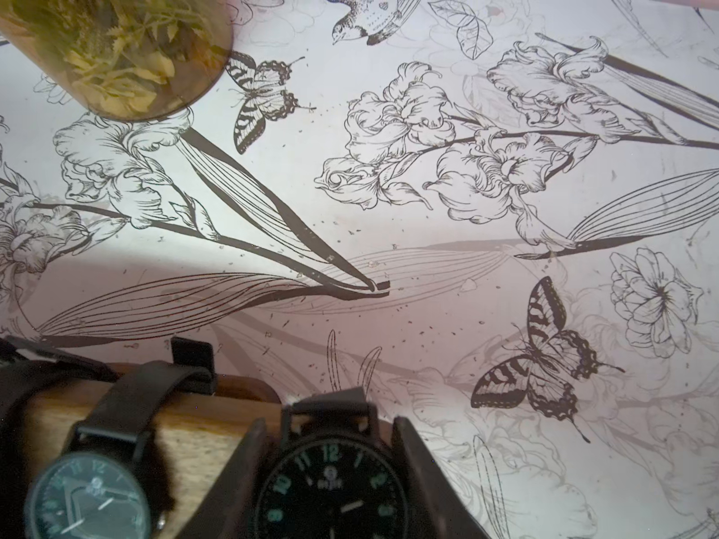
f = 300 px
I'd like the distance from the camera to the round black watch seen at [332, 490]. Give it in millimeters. The distance between the lens and the round black watch seen at [332, 490] is 75 mm.
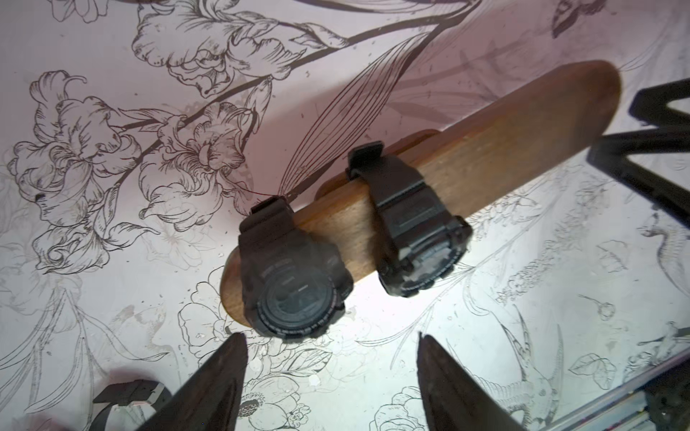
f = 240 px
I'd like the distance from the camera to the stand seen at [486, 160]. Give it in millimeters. The distance between the lens and the stand seen at [486, 160] is 133 mm.
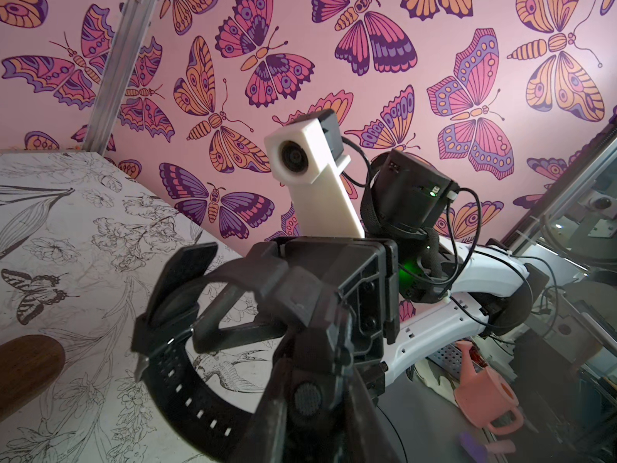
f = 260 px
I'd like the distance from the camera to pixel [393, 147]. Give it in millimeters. The distance between the lens and pixel [393, 147] is 597 mm.
